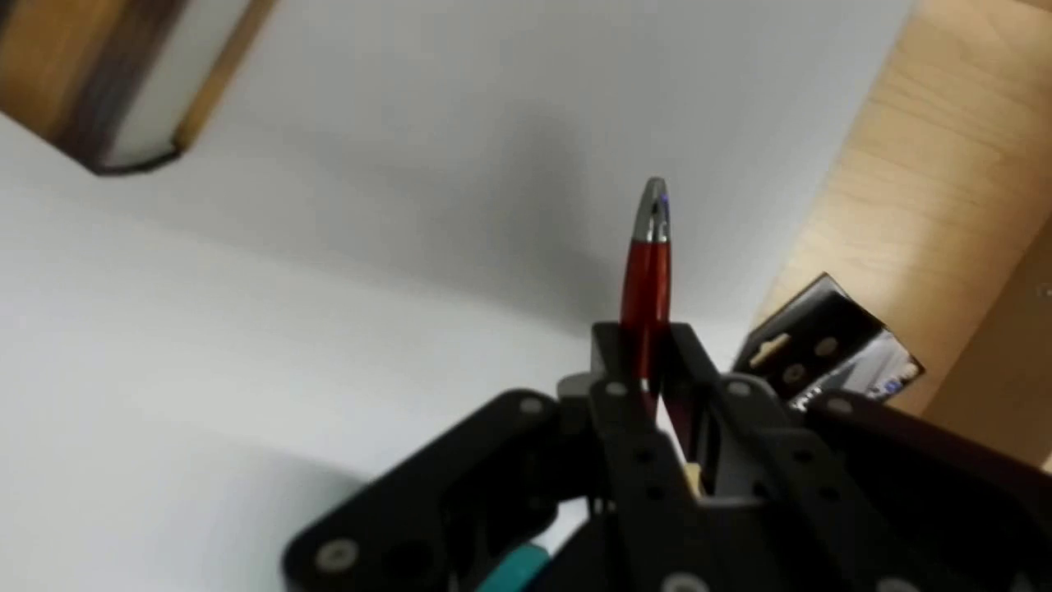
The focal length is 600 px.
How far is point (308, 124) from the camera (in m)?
0.17
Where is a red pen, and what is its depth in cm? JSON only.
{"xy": [648, 268], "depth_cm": 15.6}
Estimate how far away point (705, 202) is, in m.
0.18
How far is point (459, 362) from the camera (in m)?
0.20
